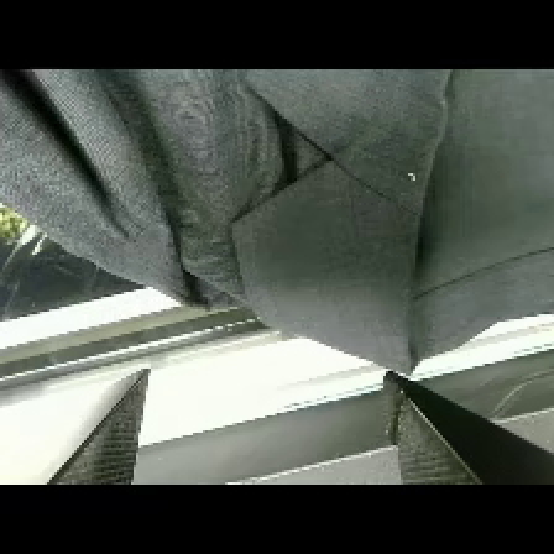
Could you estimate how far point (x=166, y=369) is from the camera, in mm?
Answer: around 279 mm
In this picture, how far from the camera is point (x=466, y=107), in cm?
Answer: around 20.7 cm
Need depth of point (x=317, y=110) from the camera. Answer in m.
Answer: around 0.198 m
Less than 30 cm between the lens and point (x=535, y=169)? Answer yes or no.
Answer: yes
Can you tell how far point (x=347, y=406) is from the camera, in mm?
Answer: around 288 mm
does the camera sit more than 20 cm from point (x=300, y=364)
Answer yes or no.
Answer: yes
